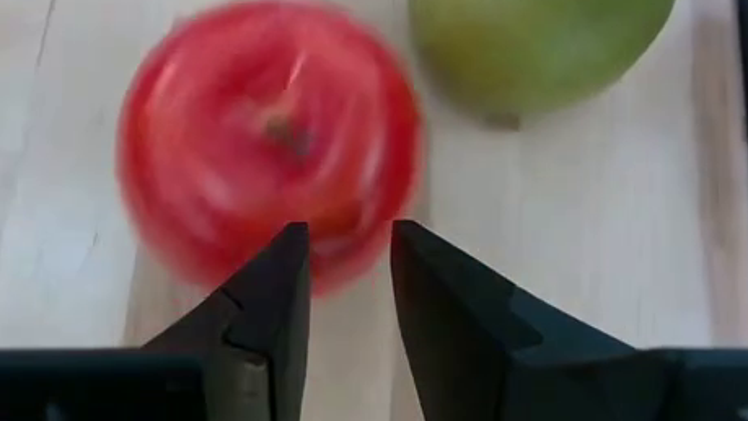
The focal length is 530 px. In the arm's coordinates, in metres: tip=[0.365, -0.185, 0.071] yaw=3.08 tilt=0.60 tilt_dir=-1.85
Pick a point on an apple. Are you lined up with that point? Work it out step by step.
Apple: pixel (269, 141)
Spot straight below the gripper: (336, 249)
Gap right in the image ≈ -0.017 m
Gap up in the image ≈ 0.024 m
Image right, in the arm's axes = (cos(yaw), sin(yaw)) = (cos(3.08), sin(3.08)) = (-0.998, 0.062)
Image up, in the arm's axes = (-sin(yaw), cos(yaw)) = (-0.062, -0.998)
Move = gap right * image right + gap up * image up = -0.017 * (-0.998, 0.062) + 0.024 * (-0.062, -0.998) = (0.015, -0.025) m
New position = tip + move = (0.365, -0.185) + (0.015, -0.025) = (0.380, -0.210) m
Length of the move = sqrt(0.015^2 + (-0.025)^2) = 0.029 m
Lined up (within 0.02 m)? 0.029 >= 0.02, so no
